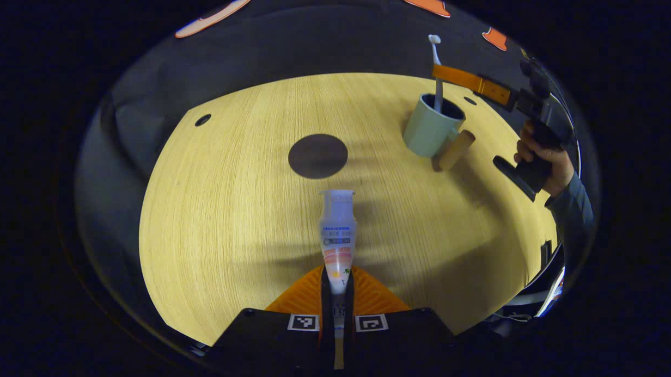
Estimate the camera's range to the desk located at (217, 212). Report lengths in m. Approx. 0.182 metres
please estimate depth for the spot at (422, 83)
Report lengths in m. Approx. 0.362 metres
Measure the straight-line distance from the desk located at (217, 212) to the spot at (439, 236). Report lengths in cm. Approx. 27.5 centimetres
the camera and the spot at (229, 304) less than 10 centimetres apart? No
